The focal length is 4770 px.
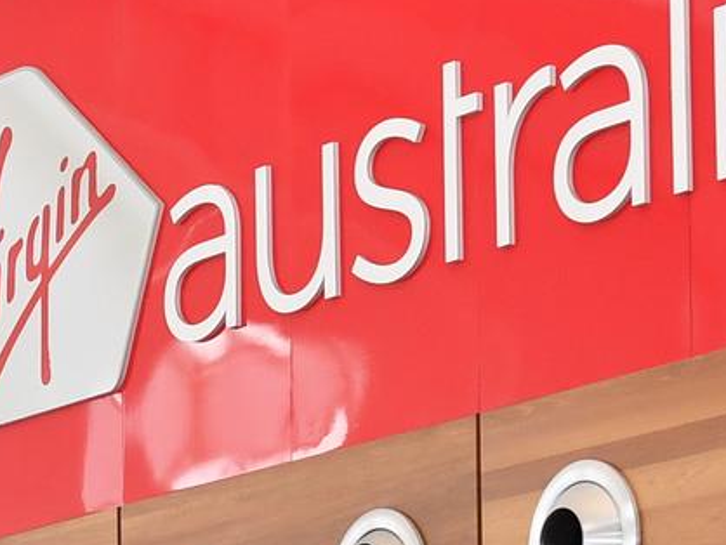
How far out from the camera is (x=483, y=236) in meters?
10.7

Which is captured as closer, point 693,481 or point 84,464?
point 693,481

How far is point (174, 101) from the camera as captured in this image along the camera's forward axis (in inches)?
480

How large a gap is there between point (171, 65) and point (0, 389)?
3.77ft

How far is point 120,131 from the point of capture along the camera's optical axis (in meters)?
12.5

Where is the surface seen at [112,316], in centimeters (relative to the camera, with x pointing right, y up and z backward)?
(-65, -11, -1233)

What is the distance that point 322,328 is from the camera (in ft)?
37.2

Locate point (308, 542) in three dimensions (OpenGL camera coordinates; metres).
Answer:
(-0.13, -0.63, -11.18)

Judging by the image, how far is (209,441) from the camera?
463 inches

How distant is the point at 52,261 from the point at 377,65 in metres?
1.69

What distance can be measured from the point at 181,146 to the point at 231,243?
472 millimetres

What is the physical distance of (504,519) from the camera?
1041 centimetres

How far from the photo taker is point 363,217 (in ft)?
36.8

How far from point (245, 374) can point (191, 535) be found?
0.43 metres

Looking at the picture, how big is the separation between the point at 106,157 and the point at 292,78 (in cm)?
103

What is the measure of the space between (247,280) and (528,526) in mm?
1645

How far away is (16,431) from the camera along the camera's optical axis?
41.8 ft

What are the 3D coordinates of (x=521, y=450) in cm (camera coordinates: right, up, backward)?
(35, -39, -1041)

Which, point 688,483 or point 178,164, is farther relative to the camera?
point 178,164

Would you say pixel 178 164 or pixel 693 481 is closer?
pixel 693 481

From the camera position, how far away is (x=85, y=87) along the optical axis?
1268 centimetres
